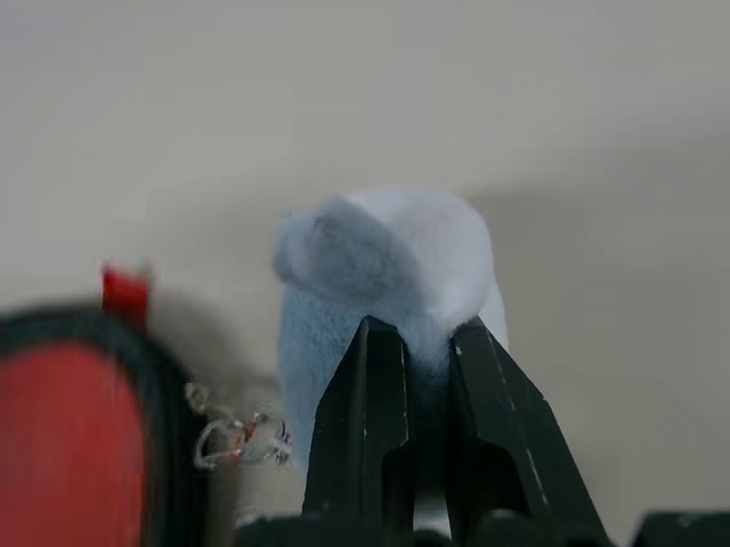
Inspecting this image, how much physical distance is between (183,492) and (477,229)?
13.1 centimetres

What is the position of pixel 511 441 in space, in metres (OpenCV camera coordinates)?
(0.021, 0.023, 0.060)

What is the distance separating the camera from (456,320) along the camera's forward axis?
0.074m

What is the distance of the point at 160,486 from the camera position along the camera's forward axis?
0.144m

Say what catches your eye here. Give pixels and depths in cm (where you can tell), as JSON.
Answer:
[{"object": "little metal ring", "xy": [234, 438]}, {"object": "small grey-blue soft tag", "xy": [382, 268], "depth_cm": 7.4}]

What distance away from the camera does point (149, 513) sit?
5.57 inches

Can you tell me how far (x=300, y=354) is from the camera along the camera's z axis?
94 mm

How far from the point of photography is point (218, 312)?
186 mm

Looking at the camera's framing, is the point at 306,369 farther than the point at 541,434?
Yes

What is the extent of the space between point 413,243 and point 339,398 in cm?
2.8

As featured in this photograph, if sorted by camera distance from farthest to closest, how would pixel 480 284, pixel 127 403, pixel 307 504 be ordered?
1. pixel 127 403
2. pixel 480 284
3. pixel 307 504

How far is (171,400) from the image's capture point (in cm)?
15.6

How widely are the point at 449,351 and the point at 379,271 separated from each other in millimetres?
17

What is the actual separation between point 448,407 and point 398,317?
16 mm

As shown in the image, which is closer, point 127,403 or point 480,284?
point 480,284

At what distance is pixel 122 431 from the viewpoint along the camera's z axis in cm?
15.5

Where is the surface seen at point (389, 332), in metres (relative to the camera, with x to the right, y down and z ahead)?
(0.005, 0.010, 0.074)

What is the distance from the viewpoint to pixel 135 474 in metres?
0.149
